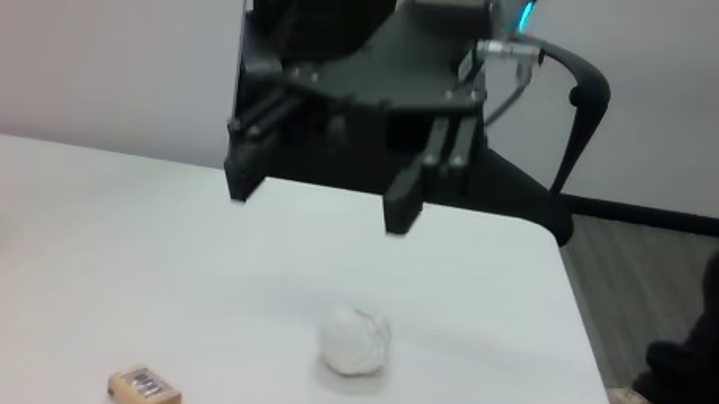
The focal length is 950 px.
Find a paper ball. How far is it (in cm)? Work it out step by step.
Position in the image: (354, 342)
Edge pixels: (318, 342), (389, 342)
Span in pixels = 389 - 318 = 71 px
True span: about 4.0 cm
Depth = focal length * true span / span in pixels = 950 * 4.0 / 71 = 53.5 cm
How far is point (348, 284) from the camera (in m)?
0.622
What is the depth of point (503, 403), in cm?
51.4
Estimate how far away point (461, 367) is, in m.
0.542
